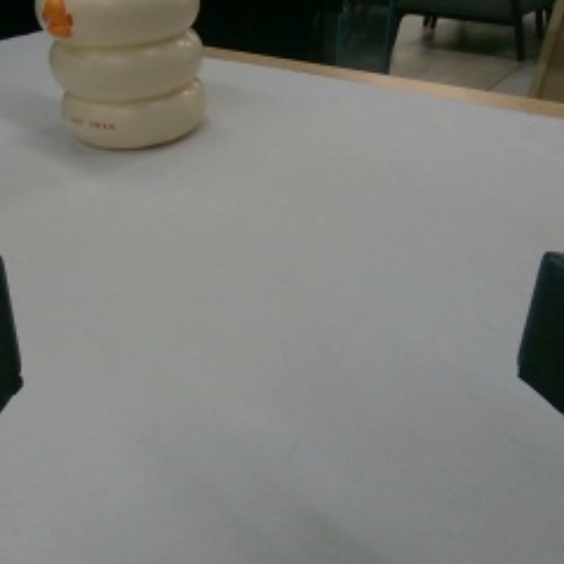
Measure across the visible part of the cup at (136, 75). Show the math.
Actual size ~ 9.1 cm
Edges: (55, 75), (198, 75)
Size in the image = 198 - 55 = 143 px
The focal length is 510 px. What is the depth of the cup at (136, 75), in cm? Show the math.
Distance from the camera = focal length * actual size / size in the image = 510 * 9.1 / 143 = 32.5 cm
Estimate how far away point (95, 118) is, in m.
0.330
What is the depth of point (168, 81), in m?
0.325
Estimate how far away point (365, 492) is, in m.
0.145
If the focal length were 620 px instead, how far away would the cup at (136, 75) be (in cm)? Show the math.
Distance from the camera = focal length * actual size / size in the image = 620 * 9.1 / 143 = 39.5 cm
